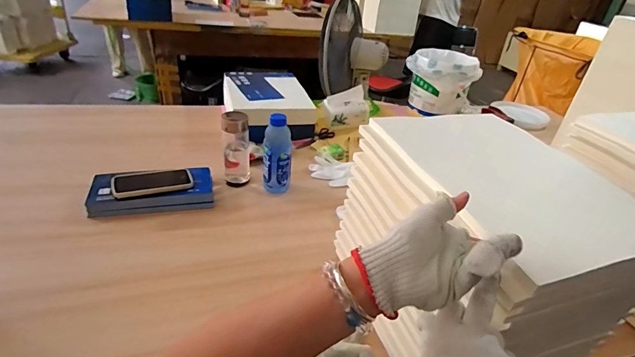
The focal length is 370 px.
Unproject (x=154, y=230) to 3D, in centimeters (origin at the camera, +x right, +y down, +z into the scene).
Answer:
(-34.3, 11.0, 79.9)

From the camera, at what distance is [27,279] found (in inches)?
26.42

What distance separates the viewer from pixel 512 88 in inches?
94.29

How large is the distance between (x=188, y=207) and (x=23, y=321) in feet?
1.122

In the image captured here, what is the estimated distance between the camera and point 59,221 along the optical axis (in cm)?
80.5

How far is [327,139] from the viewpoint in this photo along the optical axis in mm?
1217

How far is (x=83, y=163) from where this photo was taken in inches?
38.90

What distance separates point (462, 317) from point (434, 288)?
0.177 ft

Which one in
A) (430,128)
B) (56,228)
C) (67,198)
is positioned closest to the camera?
(430,128)

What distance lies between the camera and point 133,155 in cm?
107.3

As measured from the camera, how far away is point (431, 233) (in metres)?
0.314

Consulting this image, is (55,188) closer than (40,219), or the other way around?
(40,219)

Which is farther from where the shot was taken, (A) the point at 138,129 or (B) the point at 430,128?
(A) the point at 138,129

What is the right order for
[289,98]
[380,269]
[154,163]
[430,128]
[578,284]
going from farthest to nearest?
[289,98], [154,163], [430,128], [578,284], [380,269]

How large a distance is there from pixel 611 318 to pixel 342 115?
917 mm

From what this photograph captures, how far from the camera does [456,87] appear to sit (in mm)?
1330

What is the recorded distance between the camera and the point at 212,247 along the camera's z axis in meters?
0.762

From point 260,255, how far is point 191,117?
668mm

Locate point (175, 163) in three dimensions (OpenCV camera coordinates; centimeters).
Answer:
(-40.3, -4.2, 108.1)

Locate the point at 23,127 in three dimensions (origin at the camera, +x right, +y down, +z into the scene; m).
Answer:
(-0.786, -0.136, 1.042)

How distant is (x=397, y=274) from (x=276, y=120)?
0.629 metres

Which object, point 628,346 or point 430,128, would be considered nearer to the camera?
point 430,128

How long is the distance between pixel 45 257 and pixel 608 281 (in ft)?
2.931
